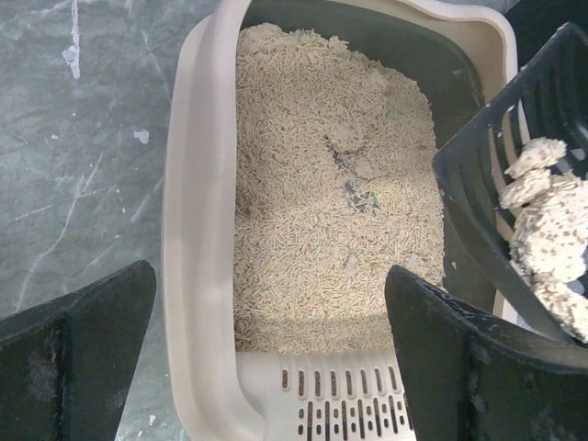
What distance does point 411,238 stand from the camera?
1.234 feet

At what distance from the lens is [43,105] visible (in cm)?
29.4

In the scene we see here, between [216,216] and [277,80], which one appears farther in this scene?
[277,80]

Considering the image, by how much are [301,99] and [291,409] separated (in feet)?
0.802

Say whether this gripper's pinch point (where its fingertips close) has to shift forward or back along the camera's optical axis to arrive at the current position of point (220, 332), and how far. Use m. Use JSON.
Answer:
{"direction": "forward", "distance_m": 0.085}

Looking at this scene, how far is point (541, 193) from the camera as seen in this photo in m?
0.176

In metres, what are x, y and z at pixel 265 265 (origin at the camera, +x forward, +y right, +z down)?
(0.323, -0.023, 0.037)

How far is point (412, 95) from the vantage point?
1.294ft

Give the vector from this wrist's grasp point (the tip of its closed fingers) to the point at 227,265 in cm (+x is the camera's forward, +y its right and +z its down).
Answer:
(8.4, -3.0, 0.8)

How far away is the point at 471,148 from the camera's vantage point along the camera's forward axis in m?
0.154

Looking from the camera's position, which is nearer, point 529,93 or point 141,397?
point 529,93

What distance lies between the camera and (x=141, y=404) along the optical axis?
29.7cm

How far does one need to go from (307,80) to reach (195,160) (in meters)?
0.151

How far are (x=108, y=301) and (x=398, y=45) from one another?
33.8 cm

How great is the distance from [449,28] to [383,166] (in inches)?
4.91

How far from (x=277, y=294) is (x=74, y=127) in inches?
8.08

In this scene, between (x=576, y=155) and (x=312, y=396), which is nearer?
(x=576, y=155)

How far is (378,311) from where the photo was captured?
0.358m

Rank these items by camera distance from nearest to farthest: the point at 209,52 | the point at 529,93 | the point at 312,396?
1. the point at 529,93
2. the point at 209,52
3. the point at 312,396

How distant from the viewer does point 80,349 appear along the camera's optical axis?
94mm

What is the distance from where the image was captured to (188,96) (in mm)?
265

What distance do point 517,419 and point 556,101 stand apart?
0.538 feet

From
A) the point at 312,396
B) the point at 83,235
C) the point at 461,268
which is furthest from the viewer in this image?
the point at 461,268

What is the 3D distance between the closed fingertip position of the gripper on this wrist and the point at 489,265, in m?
0.092

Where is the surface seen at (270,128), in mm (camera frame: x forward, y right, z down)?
(334, -20, -78)

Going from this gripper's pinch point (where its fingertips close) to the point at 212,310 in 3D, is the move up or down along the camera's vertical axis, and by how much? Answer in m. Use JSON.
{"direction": "down", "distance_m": 0.035}

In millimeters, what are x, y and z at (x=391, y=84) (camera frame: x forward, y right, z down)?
(384, 94, -131)
